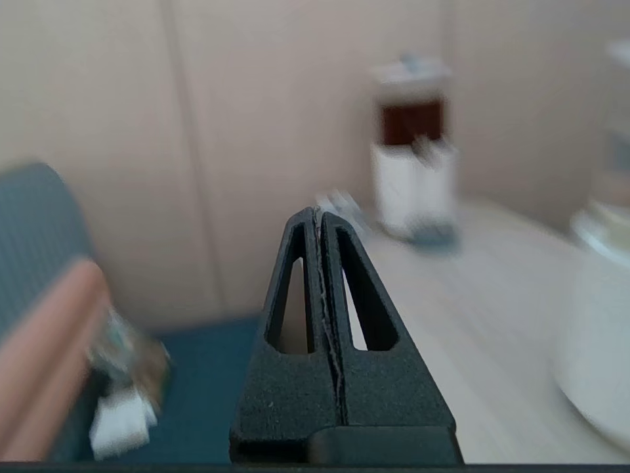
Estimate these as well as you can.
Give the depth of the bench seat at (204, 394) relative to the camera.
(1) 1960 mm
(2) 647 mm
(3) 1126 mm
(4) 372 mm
3
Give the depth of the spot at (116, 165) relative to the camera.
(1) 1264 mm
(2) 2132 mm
1
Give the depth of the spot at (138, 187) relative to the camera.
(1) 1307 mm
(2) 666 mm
1
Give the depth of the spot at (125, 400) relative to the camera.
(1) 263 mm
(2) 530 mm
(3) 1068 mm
3
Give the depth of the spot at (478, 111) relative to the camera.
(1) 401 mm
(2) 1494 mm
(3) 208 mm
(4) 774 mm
2
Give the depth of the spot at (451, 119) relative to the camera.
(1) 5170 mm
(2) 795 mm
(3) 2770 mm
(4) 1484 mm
4
